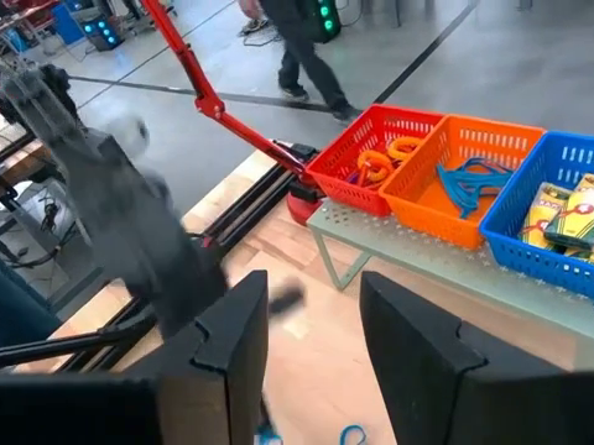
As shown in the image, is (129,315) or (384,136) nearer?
(384,136)

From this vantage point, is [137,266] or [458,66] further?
[458,66]

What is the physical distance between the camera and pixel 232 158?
268.2 cm

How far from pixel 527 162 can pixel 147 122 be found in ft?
12.096

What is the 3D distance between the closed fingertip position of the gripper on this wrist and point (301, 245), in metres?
0.609

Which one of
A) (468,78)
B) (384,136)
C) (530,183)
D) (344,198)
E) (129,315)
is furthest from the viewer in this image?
(468,78)

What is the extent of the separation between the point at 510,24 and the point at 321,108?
142.5 centimetres

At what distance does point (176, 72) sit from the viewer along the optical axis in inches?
175.44

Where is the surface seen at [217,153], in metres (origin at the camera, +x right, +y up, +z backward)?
(-0.561, 0.481, -2.786)

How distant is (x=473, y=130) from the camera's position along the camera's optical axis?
1.580ft

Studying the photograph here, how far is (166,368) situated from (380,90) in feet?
9.500

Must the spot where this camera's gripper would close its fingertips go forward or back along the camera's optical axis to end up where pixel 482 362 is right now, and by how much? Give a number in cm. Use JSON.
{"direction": "back", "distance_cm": 4.9}

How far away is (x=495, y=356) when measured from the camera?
6.3 centimetres

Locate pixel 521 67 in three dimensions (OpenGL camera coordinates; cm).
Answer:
(132.2, 91.6, -239.0)

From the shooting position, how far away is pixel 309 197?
71.3cm

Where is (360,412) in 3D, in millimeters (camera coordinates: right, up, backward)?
(77, -230, -488)

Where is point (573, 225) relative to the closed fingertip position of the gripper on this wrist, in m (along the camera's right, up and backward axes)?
(0.233, 0.015, -0.245)

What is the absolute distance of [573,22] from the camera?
254.7 cm

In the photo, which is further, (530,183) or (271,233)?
(271,233)

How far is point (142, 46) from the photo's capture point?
5.619 meters

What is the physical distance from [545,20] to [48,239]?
341.4 centimetres

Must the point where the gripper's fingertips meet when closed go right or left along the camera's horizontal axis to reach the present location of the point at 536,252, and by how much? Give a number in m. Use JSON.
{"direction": "right", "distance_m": 0.192}

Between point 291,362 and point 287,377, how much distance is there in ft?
0.071

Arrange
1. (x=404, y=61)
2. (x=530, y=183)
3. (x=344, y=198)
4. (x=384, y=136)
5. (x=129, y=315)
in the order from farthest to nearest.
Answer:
(x=404, y=61), (x=129, y=315), (x=384, y=136), (x=344, y=198), (x=530, y=183)

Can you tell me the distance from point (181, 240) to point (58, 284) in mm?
1987

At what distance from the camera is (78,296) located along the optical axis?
6.211ft

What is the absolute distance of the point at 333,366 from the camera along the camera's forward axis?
542mm
